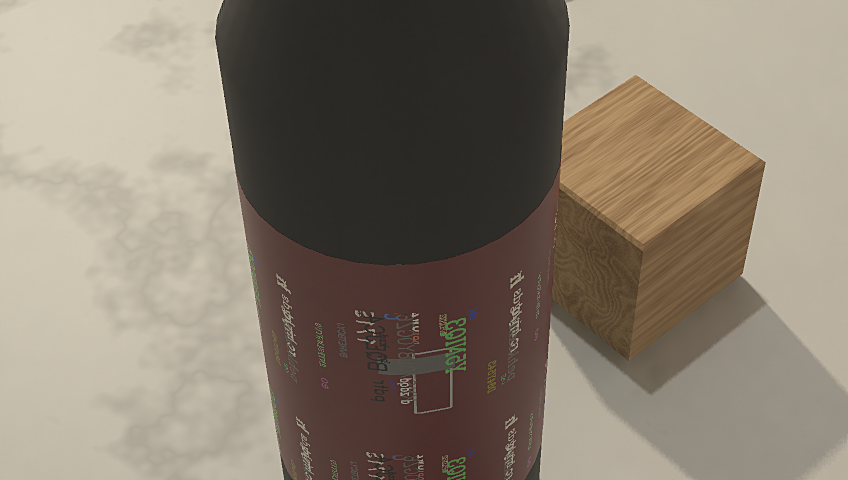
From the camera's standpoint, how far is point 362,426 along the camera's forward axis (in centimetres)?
37.5

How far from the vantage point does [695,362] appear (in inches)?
19.56

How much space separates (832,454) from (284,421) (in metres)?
0.179

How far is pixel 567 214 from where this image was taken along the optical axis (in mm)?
479

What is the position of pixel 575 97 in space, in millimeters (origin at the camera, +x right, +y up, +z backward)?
(58, 55, -584)

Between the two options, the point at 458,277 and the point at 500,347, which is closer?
the point at 458,277

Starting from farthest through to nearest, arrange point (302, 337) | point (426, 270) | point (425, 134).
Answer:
point (302, 337) → point (426, 270) → point (425, 134)

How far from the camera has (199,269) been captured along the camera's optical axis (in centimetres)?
52.8

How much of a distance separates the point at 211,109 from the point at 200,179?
38 mm

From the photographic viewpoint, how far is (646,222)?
1.518 feet

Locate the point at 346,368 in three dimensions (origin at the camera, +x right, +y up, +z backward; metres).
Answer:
(-0.018, -0.030, -0.359)

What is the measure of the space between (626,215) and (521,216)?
0.449 ft

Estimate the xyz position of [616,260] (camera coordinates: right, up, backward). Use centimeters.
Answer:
(5.9, -0.6, -47.1)

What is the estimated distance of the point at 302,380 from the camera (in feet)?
1.226

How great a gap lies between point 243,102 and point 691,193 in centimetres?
19.8

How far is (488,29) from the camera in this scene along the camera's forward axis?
298 mm

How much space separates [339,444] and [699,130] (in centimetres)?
17.5

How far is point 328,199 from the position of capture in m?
0.317

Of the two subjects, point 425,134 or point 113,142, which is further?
point 113,142

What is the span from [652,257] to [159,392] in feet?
0.538

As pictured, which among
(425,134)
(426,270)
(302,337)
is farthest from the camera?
(302,337)

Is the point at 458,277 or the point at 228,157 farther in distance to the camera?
the point at 228,157

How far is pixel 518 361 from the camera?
374 mm
